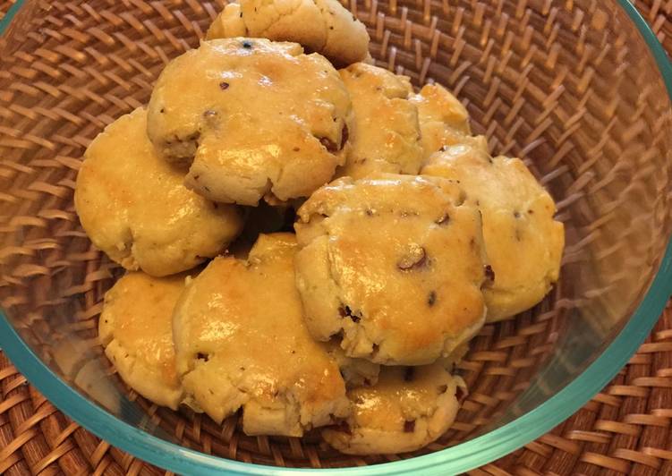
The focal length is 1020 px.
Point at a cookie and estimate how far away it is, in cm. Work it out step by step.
Location: (251, 120)
Endpoints: (149, 107), (346, 129)
Span in pixels = √((346 − 149)² + (129 − 107)²) = 198 px
True span ≈ 5.8 cm
Distance from the camera = focal length × true span ÷ span in pixels = 1020 × 5.8 ÷ 198 = 29.9 cm
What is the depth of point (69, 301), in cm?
33.5
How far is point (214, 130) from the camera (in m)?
0.29
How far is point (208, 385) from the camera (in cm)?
28.5
